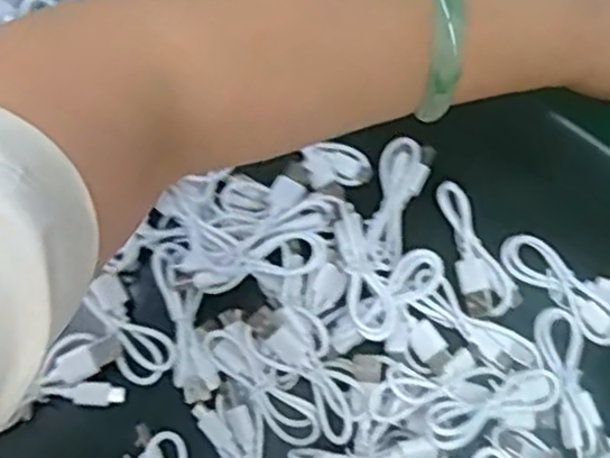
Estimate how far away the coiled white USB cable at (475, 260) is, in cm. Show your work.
Endpoints: (437, 189), (506, 312)
Physical size ~ 7.1 cm
Size in pixels = sqrt((506 - 437)**2 + (312 - 189)**2) = 141 px
Focal length ~ 760 px
Depth = focal length * physical size / size in pixels = 760 * 7.1 / 141 = 38.3 cm
